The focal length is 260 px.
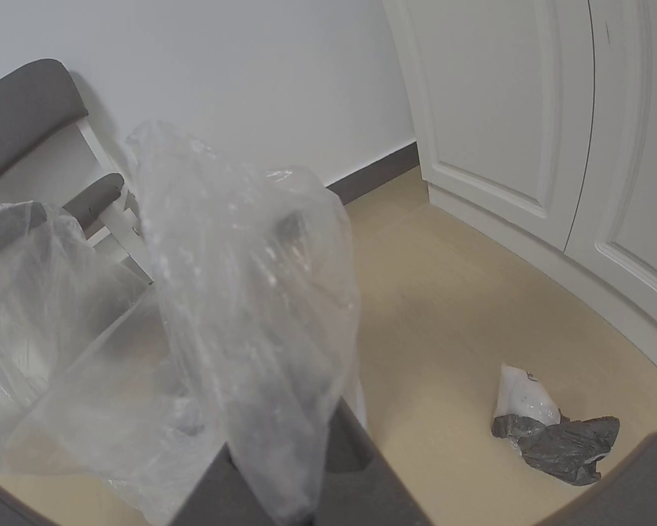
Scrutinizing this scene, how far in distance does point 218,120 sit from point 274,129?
0.507 ft

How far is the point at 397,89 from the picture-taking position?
28.11 inches

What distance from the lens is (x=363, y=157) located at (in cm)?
80.5

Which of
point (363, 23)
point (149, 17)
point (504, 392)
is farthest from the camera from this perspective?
point (363, 23)

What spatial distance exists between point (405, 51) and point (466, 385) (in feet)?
2.08

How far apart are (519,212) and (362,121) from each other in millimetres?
522

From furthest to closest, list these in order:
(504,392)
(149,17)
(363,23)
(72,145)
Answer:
(363,23) → (72,145) → (149,17) → (504,392)

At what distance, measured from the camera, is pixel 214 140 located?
585mm

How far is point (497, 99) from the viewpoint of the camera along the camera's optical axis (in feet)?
1.11

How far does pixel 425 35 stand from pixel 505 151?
0.853 ft

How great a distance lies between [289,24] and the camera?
490 millimetres

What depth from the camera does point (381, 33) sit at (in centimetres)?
59.1

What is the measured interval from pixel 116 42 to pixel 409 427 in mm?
972

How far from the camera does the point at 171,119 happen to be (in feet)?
1.66

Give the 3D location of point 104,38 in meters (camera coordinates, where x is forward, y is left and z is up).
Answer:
(0.319, 0.502, 0.512)

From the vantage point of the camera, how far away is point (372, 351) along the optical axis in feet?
1.56

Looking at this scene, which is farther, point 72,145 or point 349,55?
point 349,55

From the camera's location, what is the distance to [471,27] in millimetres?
283

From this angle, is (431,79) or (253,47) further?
(253,47)

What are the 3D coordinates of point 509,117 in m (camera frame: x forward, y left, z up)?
(0.340, -0.306, 0.227)

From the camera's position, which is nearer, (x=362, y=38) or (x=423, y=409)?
(x=423, y=409)

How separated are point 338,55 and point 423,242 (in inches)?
21.99

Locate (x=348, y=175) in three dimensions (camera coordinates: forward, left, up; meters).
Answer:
(0.813, -0.070, 0.283)
